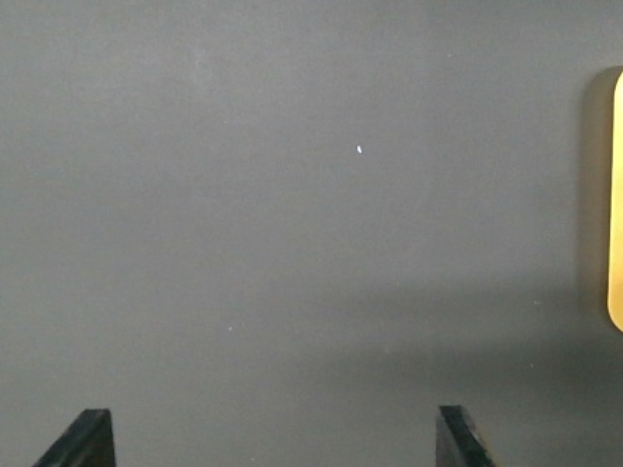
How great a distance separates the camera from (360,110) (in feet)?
1.733

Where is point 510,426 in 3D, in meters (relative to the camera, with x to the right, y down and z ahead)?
(0.207, 0.200, 0.571)

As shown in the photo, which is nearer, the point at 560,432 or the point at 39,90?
the point at 39,90

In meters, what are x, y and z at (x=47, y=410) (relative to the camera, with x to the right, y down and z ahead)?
(-0.280, 0.188, 0.583)

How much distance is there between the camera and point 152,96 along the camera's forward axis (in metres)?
0.532

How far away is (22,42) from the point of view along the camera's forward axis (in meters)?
0.527

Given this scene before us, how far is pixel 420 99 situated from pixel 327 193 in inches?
4.94

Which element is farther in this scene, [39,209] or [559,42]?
[39,209]

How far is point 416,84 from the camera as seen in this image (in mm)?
523

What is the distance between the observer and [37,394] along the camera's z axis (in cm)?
58.1

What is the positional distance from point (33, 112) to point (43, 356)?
0.250m

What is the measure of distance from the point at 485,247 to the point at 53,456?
0.481 meters

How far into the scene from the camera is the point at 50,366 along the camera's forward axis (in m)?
0.576

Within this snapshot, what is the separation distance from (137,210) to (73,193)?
0.066m

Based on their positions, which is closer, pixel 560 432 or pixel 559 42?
pixel 559 42

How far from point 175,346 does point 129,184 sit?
0.170 metres

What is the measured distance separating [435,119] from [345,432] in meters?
0.331

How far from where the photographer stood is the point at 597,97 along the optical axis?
20.49 inches

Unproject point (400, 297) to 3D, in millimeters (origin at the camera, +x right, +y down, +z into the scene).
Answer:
(89, 64, 554)

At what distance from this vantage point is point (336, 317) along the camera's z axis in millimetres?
559

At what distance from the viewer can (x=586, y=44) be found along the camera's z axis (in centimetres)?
51.3
